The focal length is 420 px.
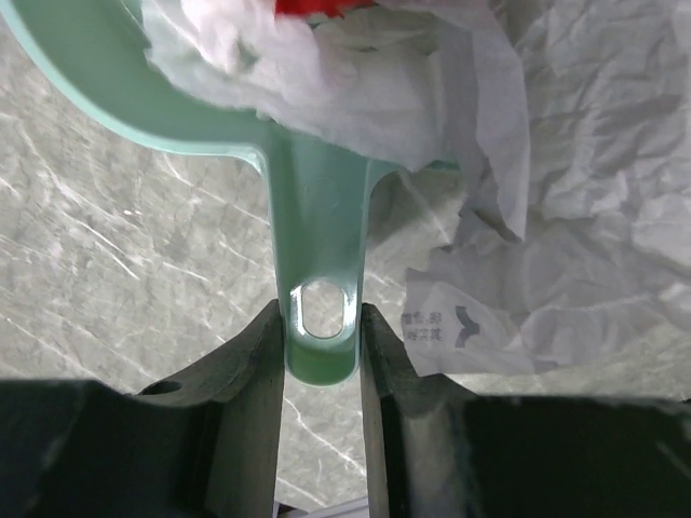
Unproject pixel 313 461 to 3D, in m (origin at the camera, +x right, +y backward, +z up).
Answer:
(-0.023, -0.320, -0.152)

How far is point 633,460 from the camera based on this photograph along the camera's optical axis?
0.104ft

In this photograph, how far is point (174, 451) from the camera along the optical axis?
0.050m

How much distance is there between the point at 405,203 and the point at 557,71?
60 millimetres

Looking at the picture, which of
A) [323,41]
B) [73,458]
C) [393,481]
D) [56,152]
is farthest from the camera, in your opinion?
[56,152]

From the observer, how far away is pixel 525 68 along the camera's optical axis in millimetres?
114

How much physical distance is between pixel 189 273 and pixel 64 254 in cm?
5.7

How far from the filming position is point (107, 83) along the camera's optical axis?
10.5 centimetres

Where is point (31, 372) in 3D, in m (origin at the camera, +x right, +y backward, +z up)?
(-0.201, -0.269, -0.071)

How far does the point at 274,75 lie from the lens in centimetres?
10.3

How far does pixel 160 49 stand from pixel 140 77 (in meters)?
0.010

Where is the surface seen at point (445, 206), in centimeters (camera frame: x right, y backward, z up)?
(3.6, -14.9, 1.9)

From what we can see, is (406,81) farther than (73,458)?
Yes

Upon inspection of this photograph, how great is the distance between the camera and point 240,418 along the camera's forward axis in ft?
0.230

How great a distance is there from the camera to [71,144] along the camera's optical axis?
14.7cm

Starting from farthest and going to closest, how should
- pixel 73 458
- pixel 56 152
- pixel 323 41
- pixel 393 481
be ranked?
pixel 56 152, pixel 323 41, pixel 393 481, pixel 73 458

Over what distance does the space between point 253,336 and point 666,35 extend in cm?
13.1

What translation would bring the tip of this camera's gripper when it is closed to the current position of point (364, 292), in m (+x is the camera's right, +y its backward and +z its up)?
(0.015, -0.034, 0.004)

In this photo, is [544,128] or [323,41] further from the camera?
[544,128]

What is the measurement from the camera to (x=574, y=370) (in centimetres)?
20.7

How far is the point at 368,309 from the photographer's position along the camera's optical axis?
5.28 inches

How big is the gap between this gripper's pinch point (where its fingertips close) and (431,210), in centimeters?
5.1

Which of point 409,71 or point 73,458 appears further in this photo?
point 409,71

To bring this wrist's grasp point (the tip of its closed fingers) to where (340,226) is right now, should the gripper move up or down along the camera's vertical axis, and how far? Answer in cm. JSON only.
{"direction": "up", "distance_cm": 2.8}

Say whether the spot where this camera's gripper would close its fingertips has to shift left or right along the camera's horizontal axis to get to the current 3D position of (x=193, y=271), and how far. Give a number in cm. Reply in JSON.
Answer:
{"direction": "left", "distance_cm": 6.0}

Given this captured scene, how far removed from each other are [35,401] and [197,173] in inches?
4.99

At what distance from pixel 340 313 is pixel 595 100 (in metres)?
0.126
